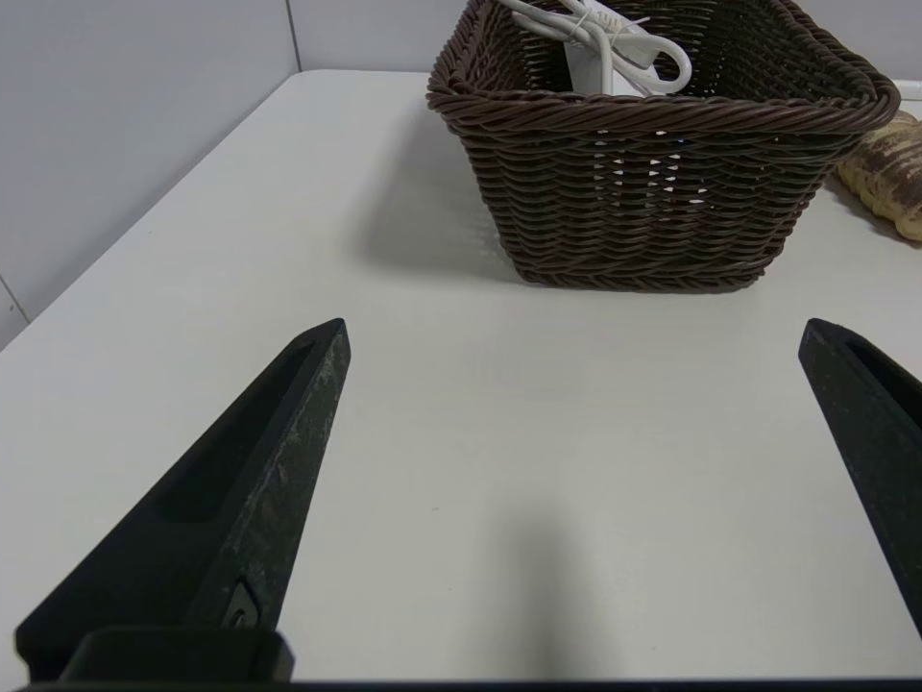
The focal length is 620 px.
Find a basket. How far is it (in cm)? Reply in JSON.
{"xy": [669, 191], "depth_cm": 27.6}
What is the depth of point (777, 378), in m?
0.290
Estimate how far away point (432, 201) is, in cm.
40.5
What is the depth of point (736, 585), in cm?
21.8
